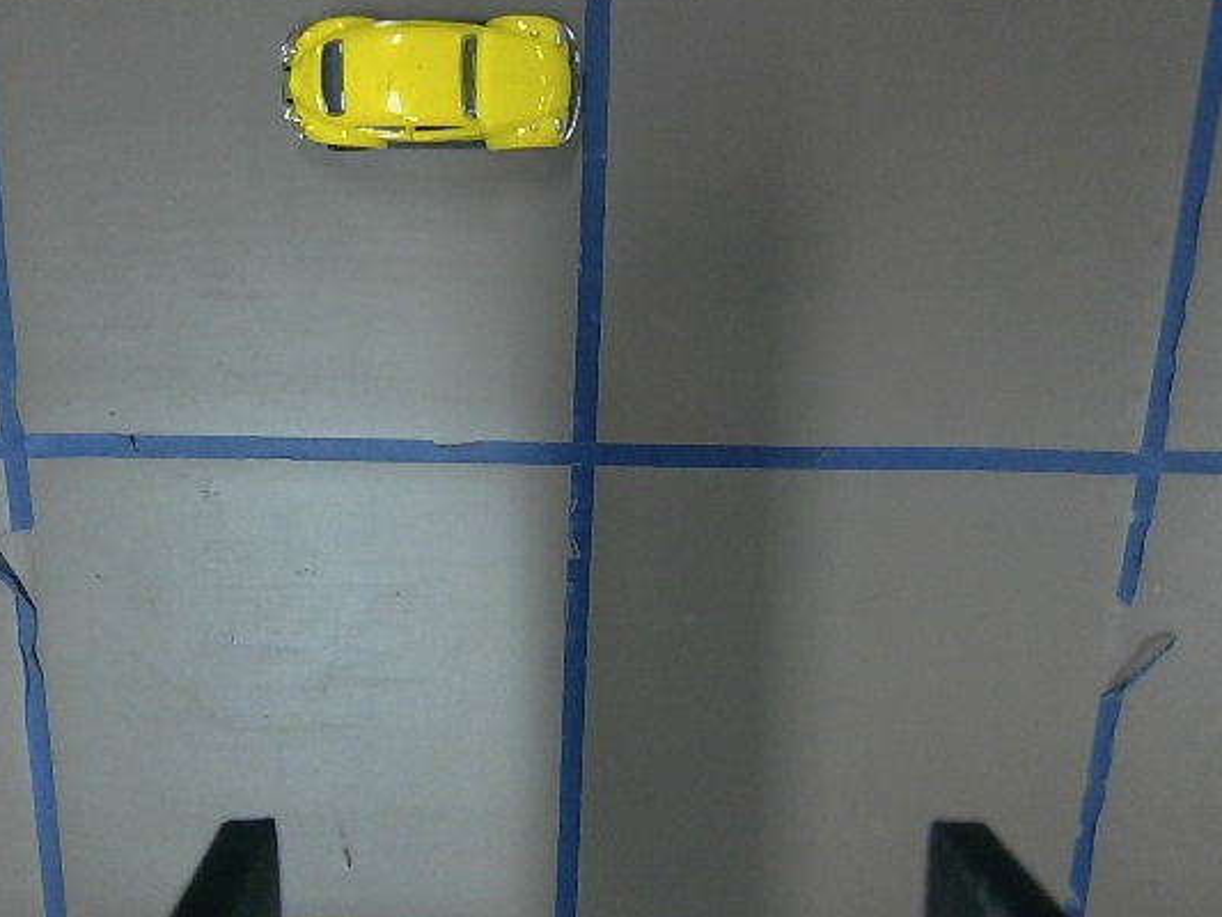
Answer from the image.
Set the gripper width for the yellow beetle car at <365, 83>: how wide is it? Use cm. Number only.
4.2

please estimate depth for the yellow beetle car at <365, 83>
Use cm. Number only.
38.6

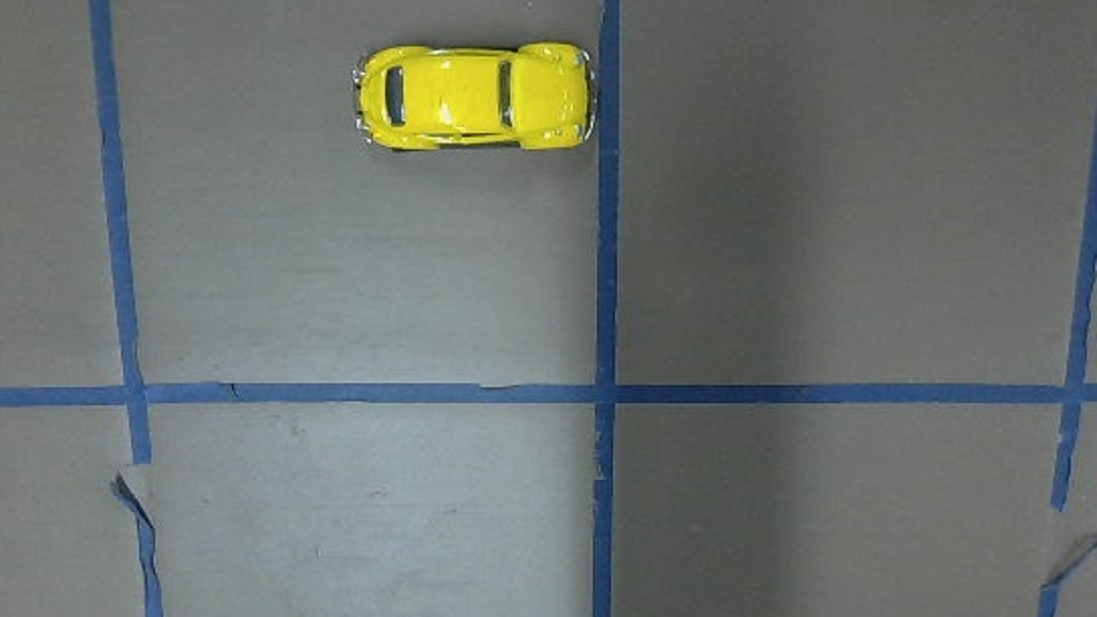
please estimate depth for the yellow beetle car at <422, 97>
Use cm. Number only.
41.9

